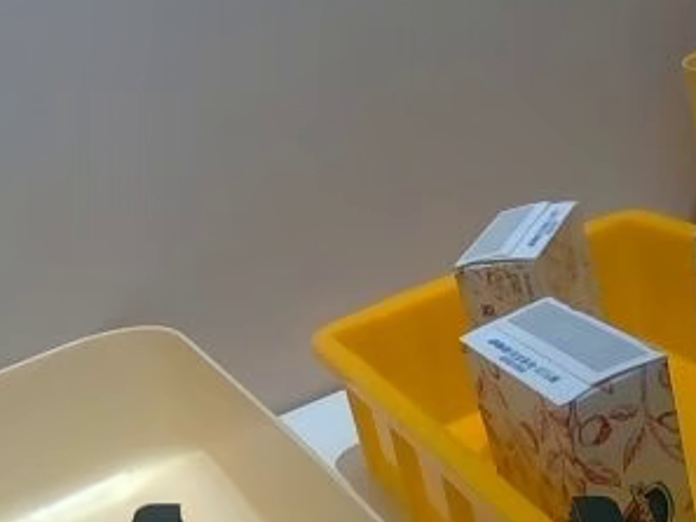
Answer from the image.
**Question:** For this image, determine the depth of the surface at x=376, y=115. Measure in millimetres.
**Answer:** 492 millimetres.

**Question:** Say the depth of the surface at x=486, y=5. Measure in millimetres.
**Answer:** 501 millimetres.

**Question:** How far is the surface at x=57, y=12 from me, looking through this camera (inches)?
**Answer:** 16.7 inches.

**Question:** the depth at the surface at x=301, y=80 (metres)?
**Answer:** 0.472 metres.

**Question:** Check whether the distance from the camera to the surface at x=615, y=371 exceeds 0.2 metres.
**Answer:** Yes.

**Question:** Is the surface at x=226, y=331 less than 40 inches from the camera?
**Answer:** Yes.

